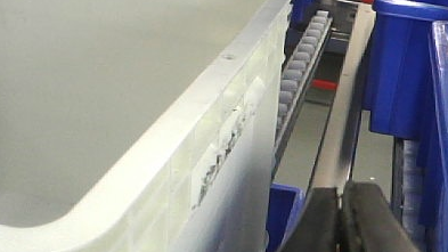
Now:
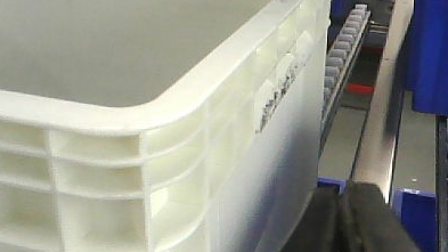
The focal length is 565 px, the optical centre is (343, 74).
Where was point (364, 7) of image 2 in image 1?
[325, 14]
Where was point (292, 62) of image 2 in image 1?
[239, 115]
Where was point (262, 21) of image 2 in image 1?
[205, 86]
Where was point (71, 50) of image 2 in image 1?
[4, 74]
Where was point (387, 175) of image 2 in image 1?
hidden
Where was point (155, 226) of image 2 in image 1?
out of view
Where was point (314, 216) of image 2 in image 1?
on the gripper
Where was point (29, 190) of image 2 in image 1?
out of view
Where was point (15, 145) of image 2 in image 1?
out of view
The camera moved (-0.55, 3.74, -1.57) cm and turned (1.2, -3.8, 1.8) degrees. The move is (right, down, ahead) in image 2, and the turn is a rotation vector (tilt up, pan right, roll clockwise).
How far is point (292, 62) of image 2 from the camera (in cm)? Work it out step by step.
Same point in image 1: (239, 115)
Lens distortion: small
Without the rotation = (239, 115) rotated by (-1.2, 3.8, -1.8) degrees = (279, 129)
Parallax in y = 129 - 62 = 67 px
Pixels from centre = 129 - 74 = 55 px
Depth = (focal length * move down - pixels from centre * move ahead) / parallax = (565 * 3.74 - 55 * (-1.57)) / 67 = (2113.1 - (-86.35)) / 67 = 2199.45 / 67 = 32.8 cm
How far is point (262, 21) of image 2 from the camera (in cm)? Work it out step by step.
Same point in image 1: (205, 86)
Lens distortion: small
Without the rotation = (205, 86) rotated by (-1.2, 3.8, -1.8) degrees = (245, 101)
Parallax in y = 101 - 21 = 80 px
Pixels from centre = 101 - 74 = 27 px
Depth = (focal length * move down - pixels from centre * move ahead) / parallax = (565 * 3.74 - 27 * (-1.57)) / 80 = (2113.1 - (-42.39)) / 80 = 2155.49 / 80 = 26.9 cm
